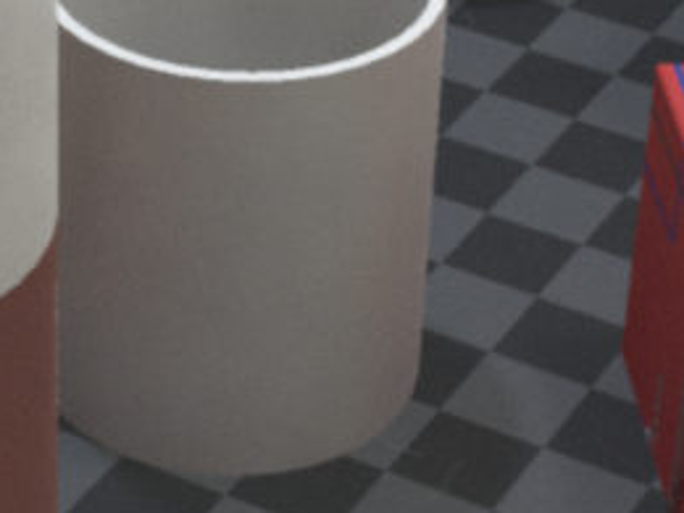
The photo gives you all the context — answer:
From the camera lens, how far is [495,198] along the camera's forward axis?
0.770 meters

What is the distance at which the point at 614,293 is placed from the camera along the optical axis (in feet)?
2.425

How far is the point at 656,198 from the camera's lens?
0.677 m

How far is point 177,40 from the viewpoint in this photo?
70.7cm

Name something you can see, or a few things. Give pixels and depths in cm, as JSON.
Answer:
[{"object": "mug", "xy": [243, 185], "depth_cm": 63.2}]

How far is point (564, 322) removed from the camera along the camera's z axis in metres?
0.728
